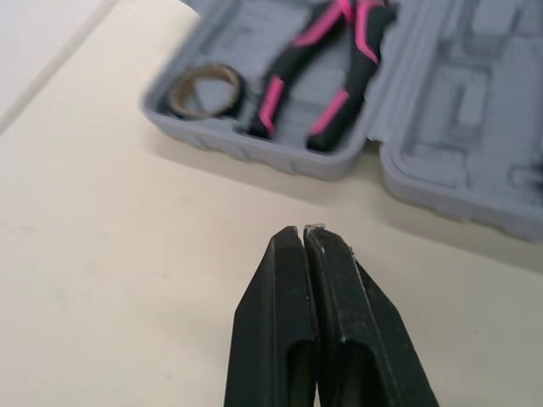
> How far would I have to move to get from point 171,162 to point 274,154 in a straight line?
[a] 8.5 inches
[b] 1.5 inches
[c] 4.8 inches
[d] 2.7 inches
[d]
> depth from camera for point 237,331
[a] 1.4 inches
[b] 2.4 inches
[b]
> Would you say point 274,154 lies more than 2.6 inches from where the camera is?
[a] Yes
[b] No
[a]
> Distance of point 291,186 from the lens?
[a] 13.2 inches
[b] 9.2 inches
[c] 6.4 inches
[c]
> depth of point 328,101
[a] 6.8 inches
[b] 3.1 inches
[a]
> 5 inches: is point 310,62 farther than that from the camera?
[a] No
[b] Yes
[b]
